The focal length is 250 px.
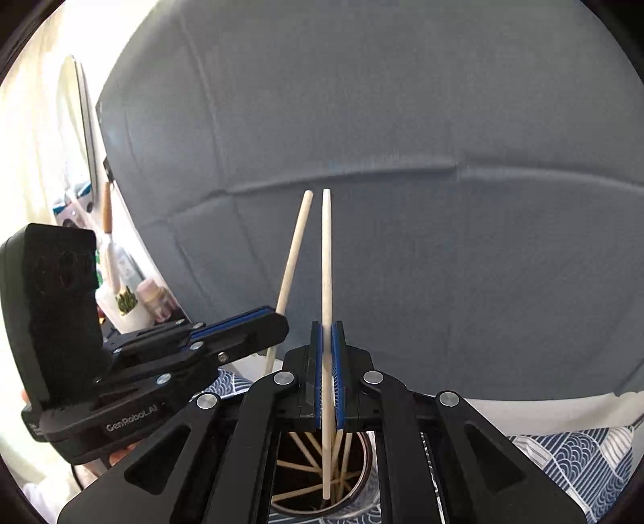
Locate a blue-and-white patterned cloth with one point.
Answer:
(572, 456)

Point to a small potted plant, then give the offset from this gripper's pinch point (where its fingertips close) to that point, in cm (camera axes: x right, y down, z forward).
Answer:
(127,300), offset (-47.9, 4.4, 33.9)

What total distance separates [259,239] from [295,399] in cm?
20.4

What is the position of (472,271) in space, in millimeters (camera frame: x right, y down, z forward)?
(117, 3, 167)

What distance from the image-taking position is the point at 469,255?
161 millimetres

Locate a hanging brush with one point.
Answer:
(107, 210)

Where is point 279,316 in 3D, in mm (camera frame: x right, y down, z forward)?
(-22, 25, 128)

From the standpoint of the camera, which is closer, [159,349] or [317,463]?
[159,349]

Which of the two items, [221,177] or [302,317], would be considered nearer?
[221,177]

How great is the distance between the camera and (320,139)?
0.534 ft

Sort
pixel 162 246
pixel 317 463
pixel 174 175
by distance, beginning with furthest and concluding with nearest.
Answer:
1. pixel 162 246
2. pixel 174 175
3. pixel 317 463

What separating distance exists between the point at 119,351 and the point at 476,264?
250 millimetres

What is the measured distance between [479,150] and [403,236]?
0.086 meters

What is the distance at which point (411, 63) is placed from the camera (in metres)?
0.105

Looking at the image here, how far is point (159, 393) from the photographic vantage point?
0.069 meters

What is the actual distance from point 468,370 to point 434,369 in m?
0.042

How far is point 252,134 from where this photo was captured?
0.601 feet

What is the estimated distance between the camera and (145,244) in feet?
1.461

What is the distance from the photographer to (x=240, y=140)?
19.2cm

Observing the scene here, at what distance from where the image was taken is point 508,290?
158mm
